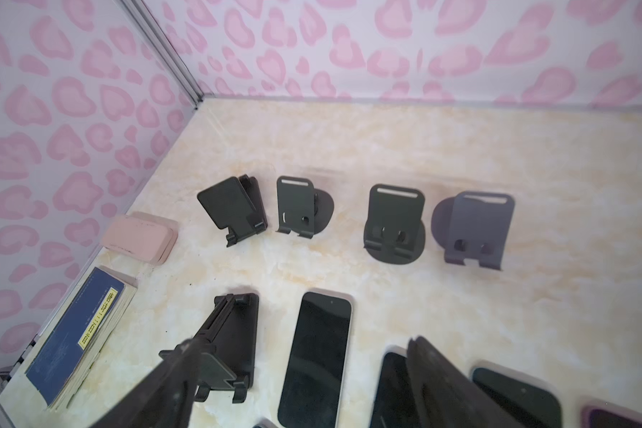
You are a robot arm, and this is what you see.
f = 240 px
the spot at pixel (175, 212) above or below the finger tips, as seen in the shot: Above
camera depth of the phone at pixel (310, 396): 0.287m
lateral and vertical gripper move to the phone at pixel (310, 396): Right: 0.012m, then down: 0.223m
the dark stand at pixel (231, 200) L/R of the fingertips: Left
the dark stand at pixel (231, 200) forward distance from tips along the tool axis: 0.275m
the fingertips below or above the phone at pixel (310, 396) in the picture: Above
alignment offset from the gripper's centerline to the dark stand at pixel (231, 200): Left: 0.104m, then down: 0.060m
